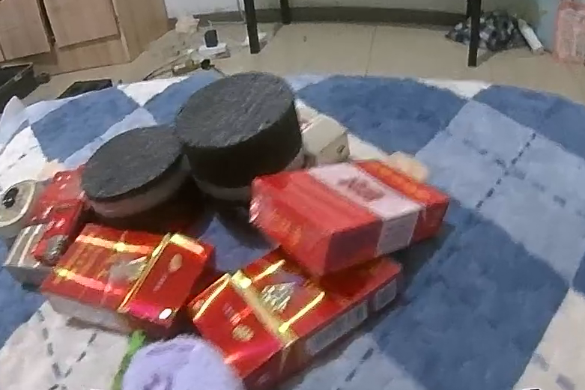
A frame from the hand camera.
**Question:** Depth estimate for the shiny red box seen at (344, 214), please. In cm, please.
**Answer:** 20.1

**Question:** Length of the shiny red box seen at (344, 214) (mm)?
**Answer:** 94

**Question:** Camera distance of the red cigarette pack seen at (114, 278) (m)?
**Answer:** 0.238

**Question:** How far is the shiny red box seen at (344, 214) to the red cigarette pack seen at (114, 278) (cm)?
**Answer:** 13.0

